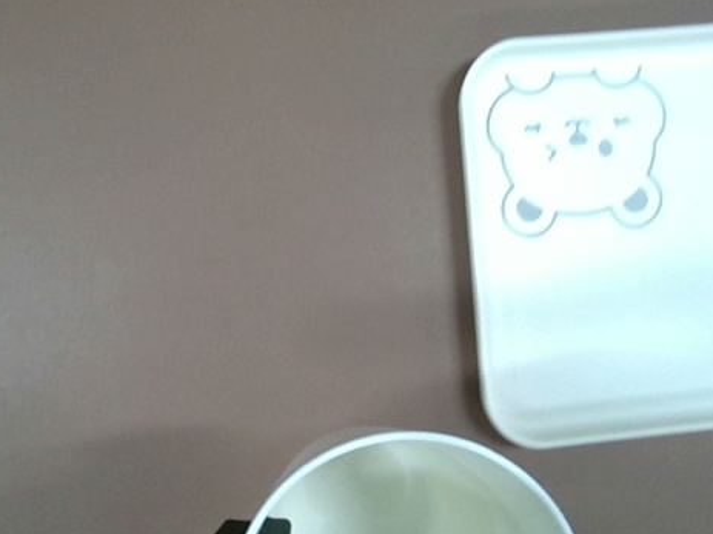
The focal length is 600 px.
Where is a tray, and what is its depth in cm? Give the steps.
Location: (616, 148)
Opposite edges: (613, 33), (643, 436)
Size in pixels = √((643 - 613)² + (436 - 33)²) = 404 px
Actual size ≈ 22.6 cm
Depth = focal length × actual size / size in pixels = 600 × 22.6 / 404 = 33.6 cm
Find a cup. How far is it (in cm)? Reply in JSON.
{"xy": [425, 519], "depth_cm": 20.2}
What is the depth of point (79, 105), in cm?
31.8
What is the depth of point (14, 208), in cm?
31.9
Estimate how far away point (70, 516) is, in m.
0.330
